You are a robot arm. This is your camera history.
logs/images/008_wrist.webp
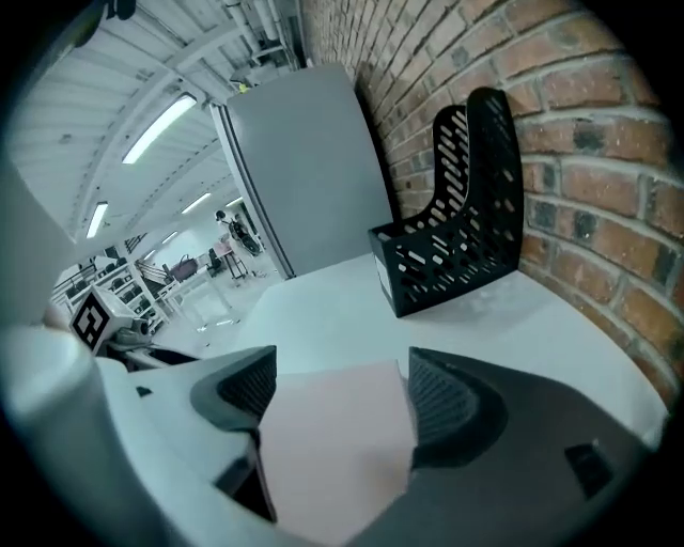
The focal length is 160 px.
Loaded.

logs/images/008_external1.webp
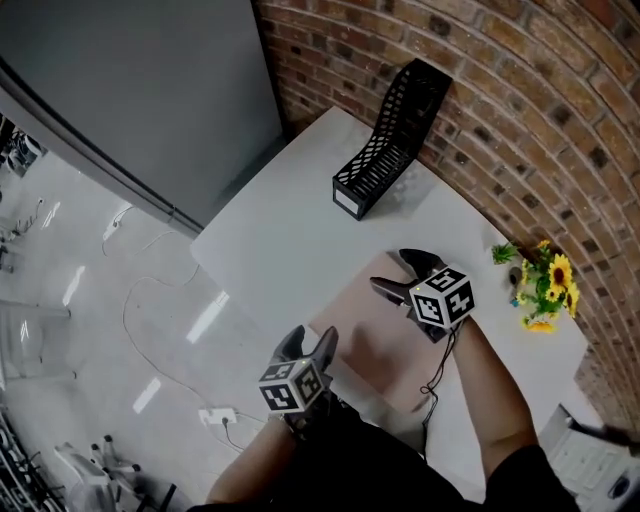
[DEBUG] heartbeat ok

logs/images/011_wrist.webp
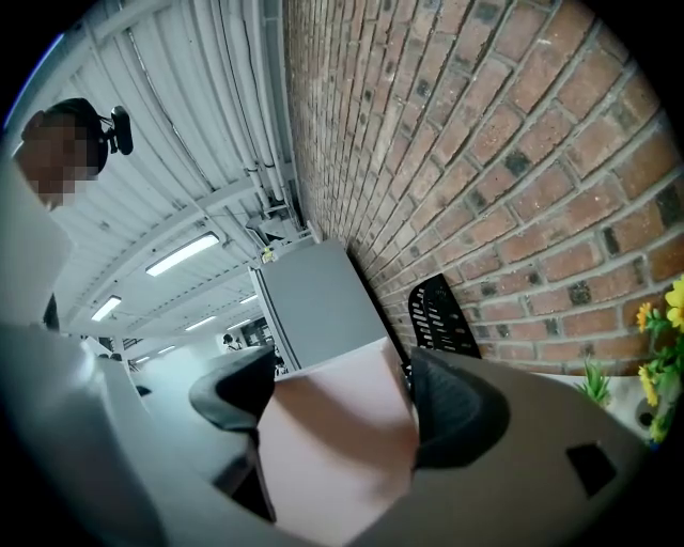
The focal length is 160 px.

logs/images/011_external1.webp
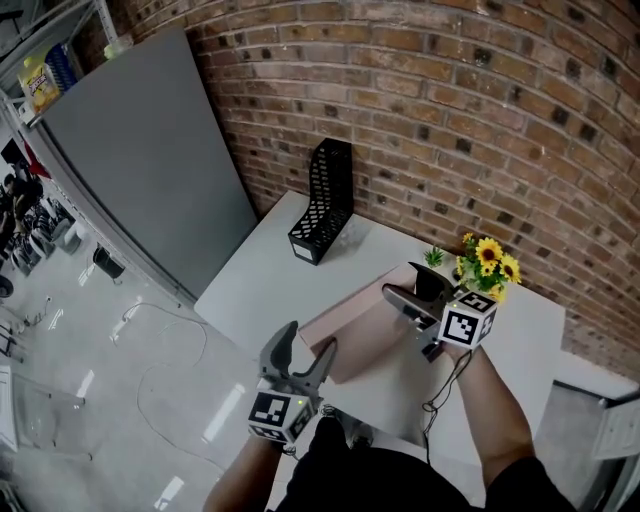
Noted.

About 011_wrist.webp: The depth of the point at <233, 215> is 78.4 inches.
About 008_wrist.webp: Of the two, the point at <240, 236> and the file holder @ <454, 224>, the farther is the point at <240, 236>.
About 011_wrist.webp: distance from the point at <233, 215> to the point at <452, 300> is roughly 102.0 inches
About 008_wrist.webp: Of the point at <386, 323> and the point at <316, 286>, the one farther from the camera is the point at <316, 286>.
